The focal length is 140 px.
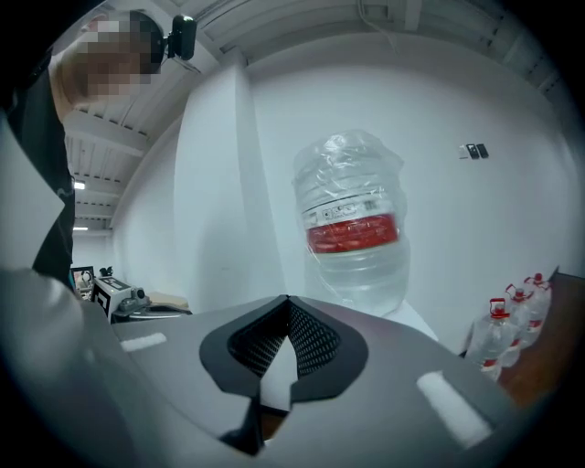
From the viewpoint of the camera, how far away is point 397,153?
0.515 metres

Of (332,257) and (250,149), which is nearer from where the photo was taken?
(332,257)

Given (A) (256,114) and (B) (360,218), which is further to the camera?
(A) (256,114)

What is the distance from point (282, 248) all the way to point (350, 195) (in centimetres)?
47.6

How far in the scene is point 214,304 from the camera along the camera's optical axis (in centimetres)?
55.4

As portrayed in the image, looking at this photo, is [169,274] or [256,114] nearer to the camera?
[256,114]

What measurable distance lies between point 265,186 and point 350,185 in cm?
54.5

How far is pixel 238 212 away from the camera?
1.694ft

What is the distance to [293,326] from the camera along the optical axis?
0.309ft

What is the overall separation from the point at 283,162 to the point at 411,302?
813mm

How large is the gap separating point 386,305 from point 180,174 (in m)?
1.074

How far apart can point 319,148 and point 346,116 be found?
59.1 centimetres

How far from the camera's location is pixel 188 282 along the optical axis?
1.993 ft

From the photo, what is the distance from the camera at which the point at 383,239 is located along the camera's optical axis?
0.227 metres

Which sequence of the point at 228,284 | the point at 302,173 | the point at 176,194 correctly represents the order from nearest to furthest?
1. the point at 302,173
2. the point at 228,284
3. the point at 176,194

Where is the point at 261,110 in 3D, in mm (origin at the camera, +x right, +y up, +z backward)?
(-210, 810, -740)

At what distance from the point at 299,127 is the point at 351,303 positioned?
836 mm

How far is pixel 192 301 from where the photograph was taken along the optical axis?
1.975ft

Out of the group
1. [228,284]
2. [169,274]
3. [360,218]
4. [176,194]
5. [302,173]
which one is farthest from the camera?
[169,274]

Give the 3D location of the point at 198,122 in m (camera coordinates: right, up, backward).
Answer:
(-0.592, 0.683, -0.630)

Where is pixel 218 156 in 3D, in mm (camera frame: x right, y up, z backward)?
(-348, 347, -556)

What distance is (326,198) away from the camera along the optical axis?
26.4cm

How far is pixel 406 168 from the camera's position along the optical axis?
1.643 ft
